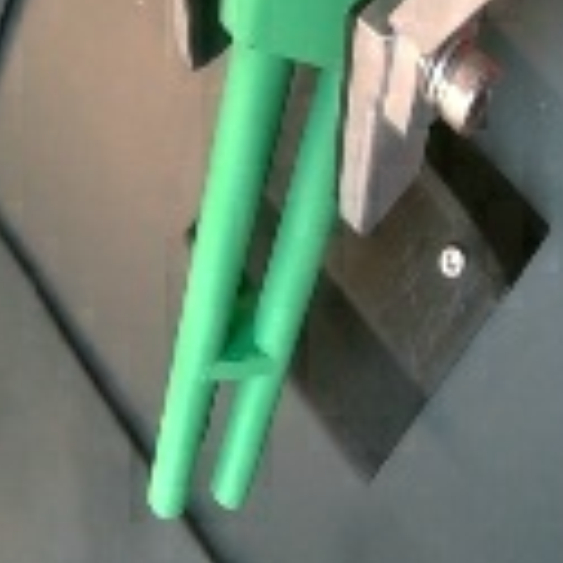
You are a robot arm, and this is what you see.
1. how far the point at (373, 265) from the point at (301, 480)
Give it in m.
That's roughly 0.10 metres.
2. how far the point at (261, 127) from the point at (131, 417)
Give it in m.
That's roughly 0.30 metres.
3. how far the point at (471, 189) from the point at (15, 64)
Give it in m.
That's roughly 0.29 metres.
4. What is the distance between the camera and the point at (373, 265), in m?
Somewhere near 0.32 metres.
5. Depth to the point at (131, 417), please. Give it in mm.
Roughly 419 millimetres.
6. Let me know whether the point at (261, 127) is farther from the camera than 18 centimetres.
nope
